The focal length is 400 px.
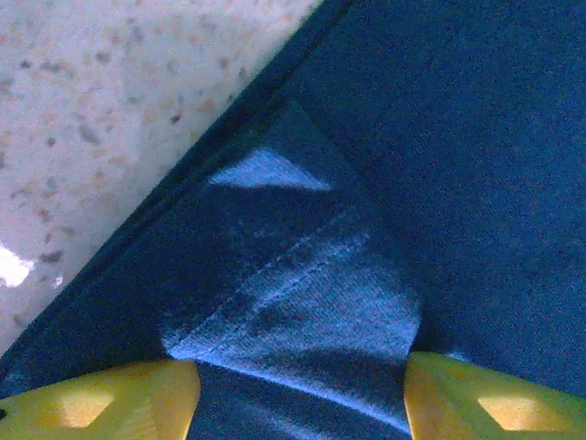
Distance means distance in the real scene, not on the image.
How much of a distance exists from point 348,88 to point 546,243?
6.5 centimetres

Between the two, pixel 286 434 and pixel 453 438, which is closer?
pixel 453 438

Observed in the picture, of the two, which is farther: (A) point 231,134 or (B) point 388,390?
(B) point 388,390

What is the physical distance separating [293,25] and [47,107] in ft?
0.153

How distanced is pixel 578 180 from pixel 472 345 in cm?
4.8

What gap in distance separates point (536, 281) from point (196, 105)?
93 mm

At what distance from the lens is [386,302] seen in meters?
0.091

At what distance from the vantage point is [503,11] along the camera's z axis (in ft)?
0.264

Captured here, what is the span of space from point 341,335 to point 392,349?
0.046 feet

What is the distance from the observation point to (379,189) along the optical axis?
0.282ft

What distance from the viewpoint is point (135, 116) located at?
2.90 inches

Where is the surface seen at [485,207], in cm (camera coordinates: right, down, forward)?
(4.5, -0.3, 9.3)

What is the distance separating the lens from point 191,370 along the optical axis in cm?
9.0

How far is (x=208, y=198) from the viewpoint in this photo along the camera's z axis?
0.256 feet

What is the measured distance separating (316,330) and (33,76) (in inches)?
2.87

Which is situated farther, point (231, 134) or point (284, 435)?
point (284, 435)

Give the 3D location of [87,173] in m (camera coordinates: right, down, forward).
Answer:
(-0.039, -0.009, 0.075)

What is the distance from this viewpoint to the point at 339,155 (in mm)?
81

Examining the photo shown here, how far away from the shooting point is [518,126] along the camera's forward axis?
0.089 meters

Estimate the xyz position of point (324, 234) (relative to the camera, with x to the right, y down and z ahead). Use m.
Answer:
(0.007, 0.003, 0.084)

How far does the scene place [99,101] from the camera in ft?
0.235
